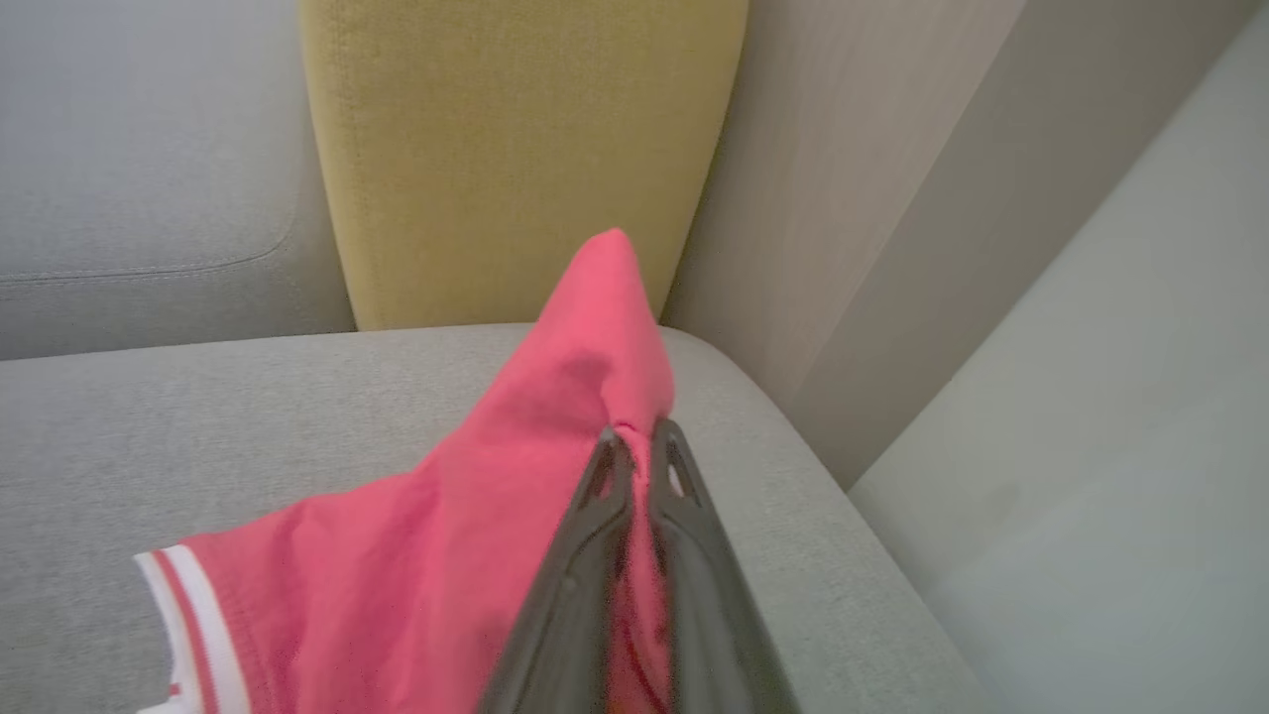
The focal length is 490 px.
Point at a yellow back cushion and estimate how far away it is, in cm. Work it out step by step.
Location: (516, 150)
Opposite edges: (321, 165), (710, 165)
Span in pixels = 710 - 321 = 389 px
True span ≈ 29.9 cm
Distance from the camera = focal length * true span / span in pixels = 490 * 29.9 / 389 = 37.7 cm
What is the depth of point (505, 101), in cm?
32.0
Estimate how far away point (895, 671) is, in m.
0.23
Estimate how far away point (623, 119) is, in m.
0.36
